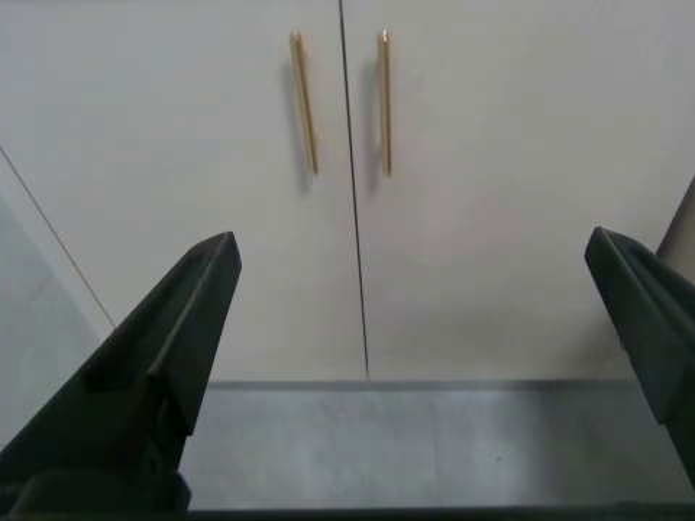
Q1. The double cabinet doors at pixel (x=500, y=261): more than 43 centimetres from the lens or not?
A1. Yes.

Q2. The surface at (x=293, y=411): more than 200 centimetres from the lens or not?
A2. No.

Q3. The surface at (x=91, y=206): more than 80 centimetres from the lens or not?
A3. No.

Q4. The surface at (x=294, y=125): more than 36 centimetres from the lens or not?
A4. Yes.

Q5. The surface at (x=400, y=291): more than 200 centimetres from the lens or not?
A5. No.

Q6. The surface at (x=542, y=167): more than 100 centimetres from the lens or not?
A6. No.

